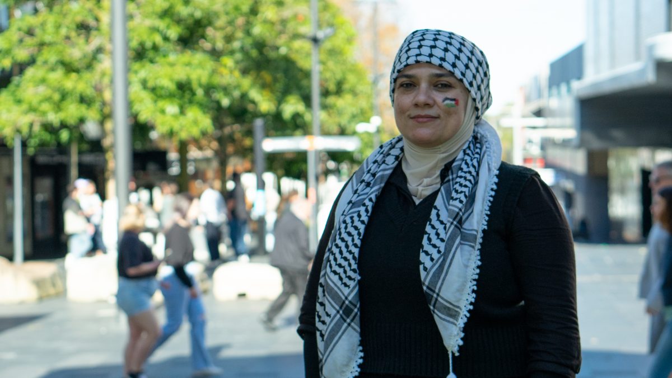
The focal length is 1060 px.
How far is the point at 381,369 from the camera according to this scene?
103 inches

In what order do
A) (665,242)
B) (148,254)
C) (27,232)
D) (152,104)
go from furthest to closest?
(27,232) > (152,104) > (148,254) > (665,242)

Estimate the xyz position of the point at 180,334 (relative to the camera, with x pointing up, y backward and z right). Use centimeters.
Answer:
(-164, -1191, -176)

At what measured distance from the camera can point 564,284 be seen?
2500 millimetres

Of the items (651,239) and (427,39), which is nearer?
(427,39)

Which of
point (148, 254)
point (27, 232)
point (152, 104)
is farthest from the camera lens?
point (27, 232)

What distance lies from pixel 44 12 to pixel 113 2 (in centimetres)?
871

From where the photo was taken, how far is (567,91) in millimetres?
48781

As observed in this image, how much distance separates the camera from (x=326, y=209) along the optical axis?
19391mm

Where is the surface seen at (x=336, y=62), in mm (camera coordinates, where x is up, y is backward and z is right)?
(3642, -30344, 8)

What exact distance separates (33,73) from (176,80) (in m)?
2.74

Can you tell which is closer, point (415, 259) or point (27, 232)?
point (415, 259)

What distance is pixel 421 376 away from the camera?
8.43 feet

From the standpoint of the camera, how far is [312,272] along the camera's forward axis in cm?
290

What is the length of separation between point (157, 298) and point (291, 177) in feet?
53.5

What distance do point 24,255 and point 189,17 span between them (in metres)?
8.40

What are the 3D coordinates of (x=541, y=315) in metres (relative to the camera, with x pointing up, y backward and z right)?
(-0.30, -2.49, 0.48)

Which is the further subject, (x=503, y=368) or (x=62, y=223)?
(x=62, y=223)

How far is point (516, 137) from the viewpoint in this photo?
161ft

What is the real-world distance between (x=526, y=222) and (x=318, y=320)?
620 millimetres

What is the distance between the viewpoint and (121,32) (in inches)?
481

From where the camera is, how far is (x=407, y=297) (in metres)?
2.58

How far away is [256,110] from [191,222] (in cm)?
1602
